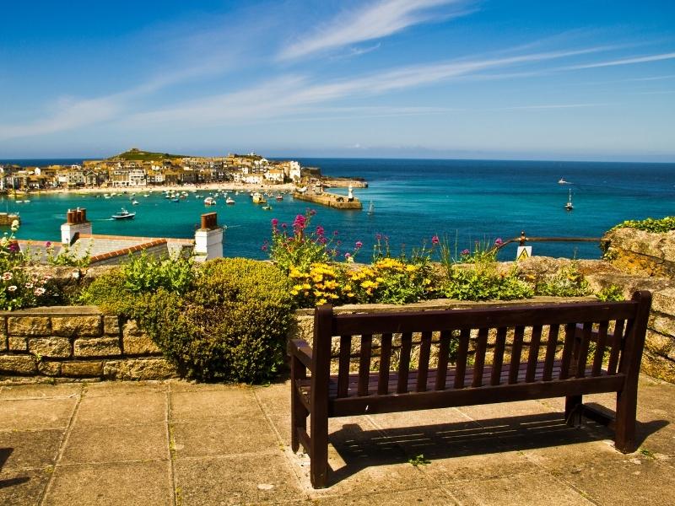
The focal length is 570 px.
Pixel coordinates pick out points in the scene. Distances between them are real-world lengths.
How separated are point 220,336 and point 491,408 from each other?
2.29 meters

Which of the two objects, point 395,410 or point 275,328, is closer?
point 395,410

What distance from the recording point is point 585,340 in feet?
11.8

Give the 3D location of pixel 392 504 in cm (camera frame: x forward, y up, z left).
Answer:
(306, -136, -30)

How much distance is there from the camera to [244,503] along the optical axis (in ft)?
9.87

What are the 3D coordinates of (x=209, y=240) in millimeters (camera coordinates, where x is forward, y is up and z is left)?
(16906, 364, 3807)

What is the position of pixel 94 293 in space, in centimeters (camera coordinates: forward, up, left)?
(511, -36, 218)

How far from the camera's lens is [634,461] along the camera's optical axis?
3.70 metres

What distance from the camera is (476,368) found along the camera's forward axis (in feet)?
11.3

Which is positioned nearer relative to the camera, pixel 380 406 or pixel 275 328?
pixel 380 406

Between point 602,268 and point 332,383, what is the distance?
16.4ft

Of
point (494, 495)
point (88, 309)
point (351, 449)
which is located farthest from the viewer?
point (88, 309)

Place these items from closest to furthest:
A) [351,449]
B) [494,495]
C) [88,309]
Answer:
[494,495], [351,449], [88,309]

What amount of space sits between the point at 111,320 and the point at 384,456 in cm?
254

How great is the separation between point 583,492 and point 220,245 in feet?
51.9

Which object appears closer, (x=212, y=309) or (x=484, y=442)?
(x=484, y=442)

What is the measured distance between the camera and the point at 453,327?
331 centimetres

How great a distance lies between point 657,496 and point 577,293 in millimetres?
3196

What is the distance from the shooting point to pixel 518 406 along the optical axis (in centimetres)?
469

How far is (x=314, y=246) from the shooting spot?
6176 millimetres

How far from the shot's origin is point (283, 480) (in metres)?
3.31

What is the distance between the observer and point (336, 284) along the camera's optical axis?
5.46m

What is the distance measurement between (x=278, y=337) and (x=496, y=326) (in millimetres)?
2154
